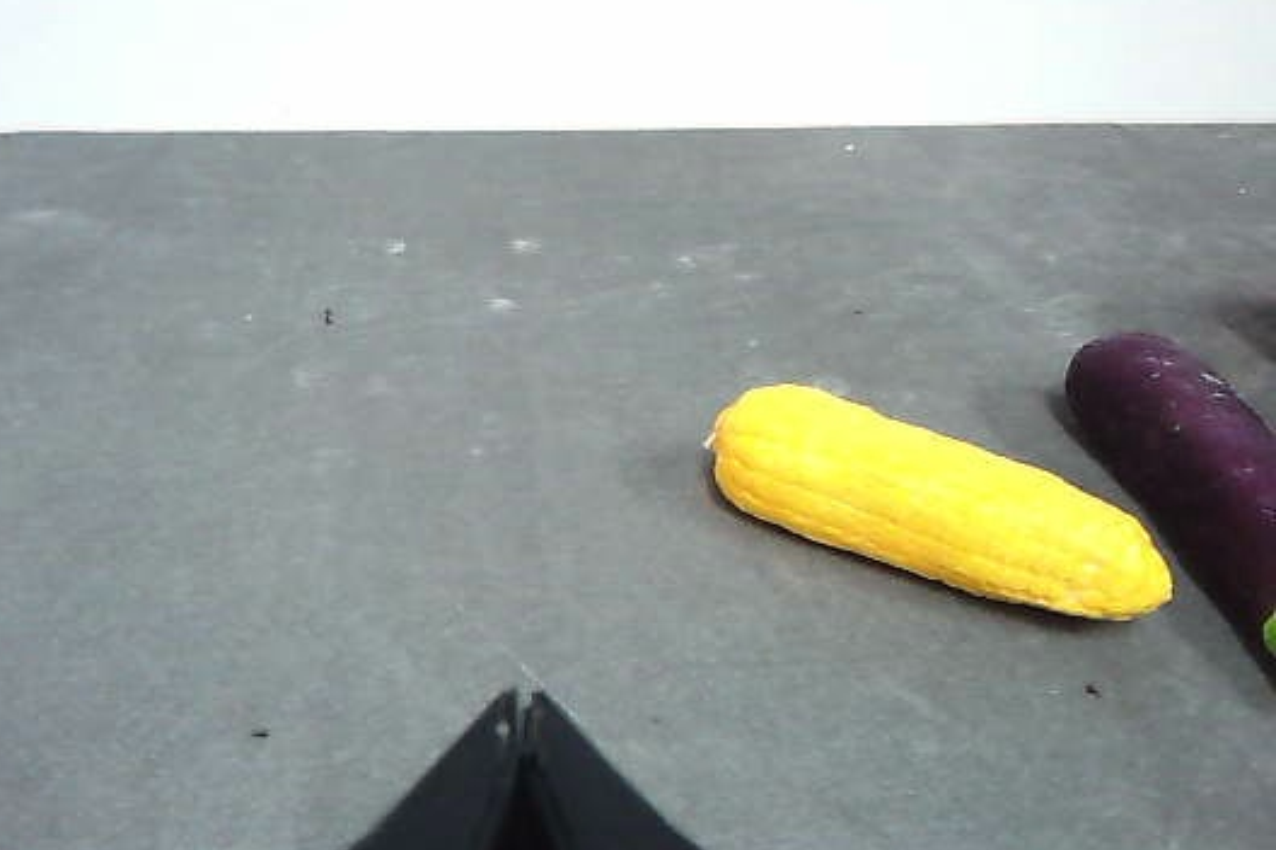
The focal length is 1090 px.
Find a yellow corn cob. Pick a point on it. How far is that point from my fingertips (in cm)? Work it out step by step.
Where the fingertips would meet: pixel (520, 730), depth ~ 13.3 cm
Yellow corn cob: pixel (849, 476), depth ~ 32.1 cm
Ahead = object depth - fingertip depth = 32.1 - 13.3 = 18.8 cm
Right of the fingertips ~ 9.6 cm
Down from the fingertips ~ -3.6 cm
Straight-line distance = sqrt(ahead**2 + right**2 + down**2) = sqrt(18.8**2 + 9.6**2 + (-3.6)**2) = 21.4 cm
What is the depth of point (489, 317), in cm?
47.2
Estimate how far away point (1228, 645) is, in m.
0.31
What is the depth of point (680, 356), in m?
0.45
